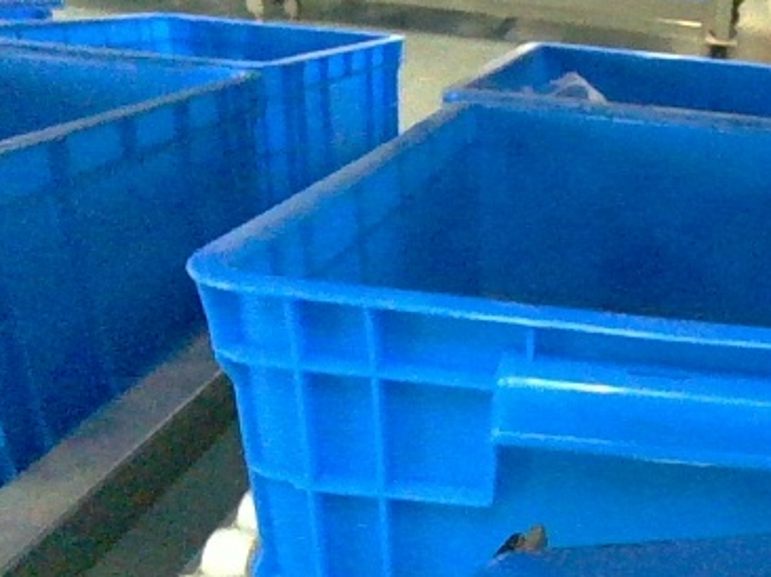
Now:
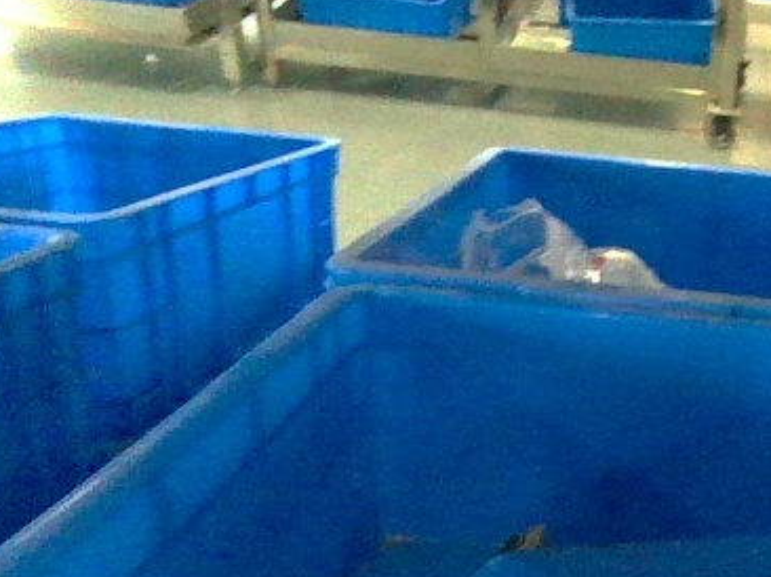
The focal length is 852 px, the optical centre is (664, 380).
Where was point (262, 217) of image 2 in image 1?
[354, 90]
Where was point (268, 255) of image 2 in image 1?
[357, 122]
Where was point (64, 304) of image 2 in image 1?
[249, 121]
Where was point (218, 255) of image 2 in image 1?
[327, 113]
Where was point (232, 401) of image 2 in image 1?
[420, 139]
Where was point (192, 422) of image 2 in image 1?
[404, 143]
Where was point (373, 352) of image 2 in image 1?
[480, 150]
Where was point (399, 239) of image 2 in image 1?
[482, 86]
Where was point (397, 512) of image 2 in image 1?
[491, 275]
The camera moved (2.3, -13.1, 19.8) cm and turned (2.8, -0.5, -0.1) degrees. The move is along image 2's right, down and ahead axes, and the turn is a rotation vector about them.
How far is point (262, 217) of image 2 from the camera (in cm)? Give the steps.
Match in image 1: (354, 90)
Lens distortion: small
Without the rotation = (354, 90) rotated by (-2.8, 0.5, 0.1) degrees = (367, 136)
Disparity in x = 367 - 262 = 105 px
Pixels from centre = 367 - 664 = -297 px
Depth = (focal length · move right - pixels from centre · move ahead) / disparity = (852 · 2.3 - (-297) · 19.8) / 105 = (1959.6 - (-5880.6)) / 105 = 7840.2 / 105 = 74.7 cm
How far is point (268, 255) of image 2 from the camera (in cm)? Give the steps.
Match in image 1: (357, 122)
Lens distortion: small
Without the rotation = (357, 122) rotated by (-2.8, 0.5, 0.1) degrees = (370, 167)
Disparity in x = 370 - 268 = 102 px
Pixels from centre = 370 - 664 = -294 px
Depth = (focal length · move right - pixels from centre · move ahead) / disparity = (852 · 2.3 - (-294) · 19.8) / 102 = (1959.6 - (-5821.2)) / 102 = 7780.8 / 102 = 76.3 cm
